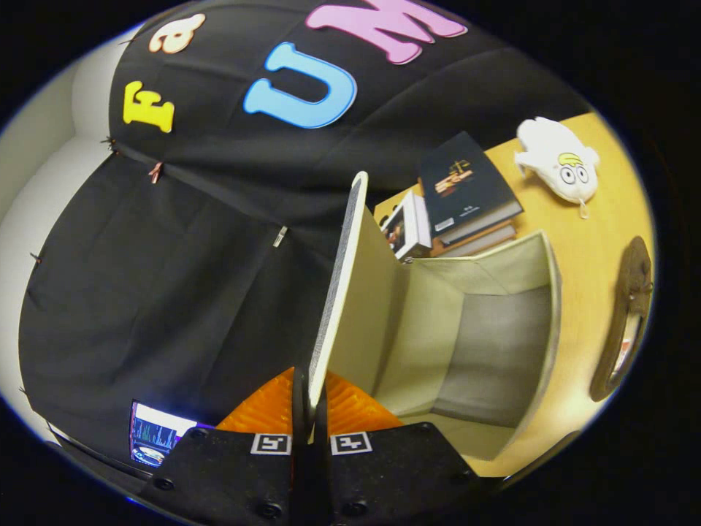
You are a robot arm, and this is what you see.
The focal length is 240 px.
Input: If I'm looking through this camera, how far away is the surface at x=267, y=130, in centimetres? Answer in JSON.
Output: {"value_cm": 61.3}
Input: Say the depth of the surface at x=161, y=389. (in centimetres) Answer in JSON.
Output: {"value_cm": 58.2}
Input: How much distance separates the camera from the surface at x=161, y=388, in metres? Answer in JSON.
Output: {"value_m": 0.584}
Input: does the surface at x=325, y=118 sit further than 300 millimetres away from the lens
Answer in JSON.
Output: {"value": true}
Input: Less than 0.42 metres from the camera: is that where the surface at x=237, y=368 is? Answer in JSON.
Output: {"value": false}
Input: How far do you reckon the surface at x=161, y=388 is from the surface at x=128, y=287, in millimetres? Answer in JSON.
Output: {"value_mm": 480}
